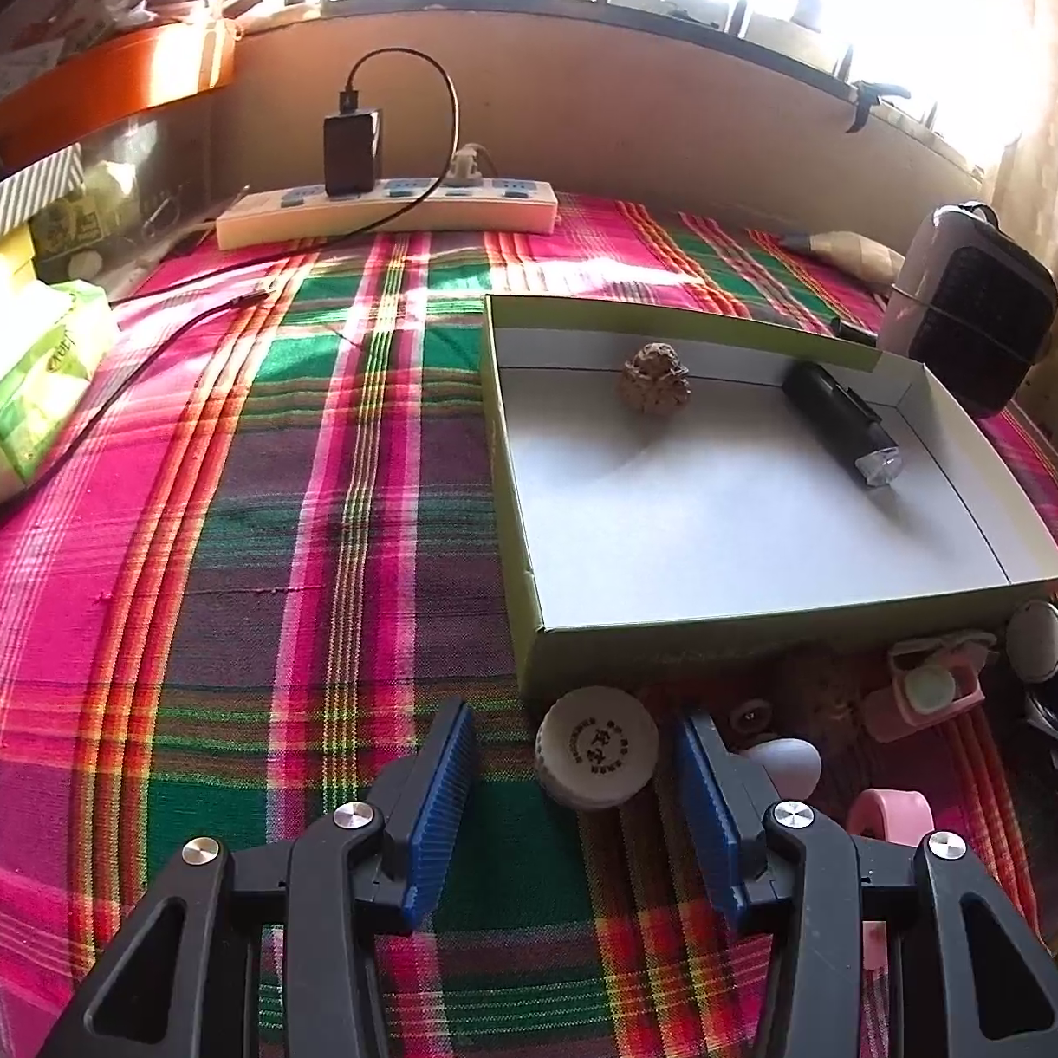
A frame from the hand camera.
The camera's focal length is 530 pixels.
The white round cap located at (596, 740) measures 2.7 centimetres across.
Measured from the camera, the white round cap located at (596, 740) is 11.2 centimetres away.
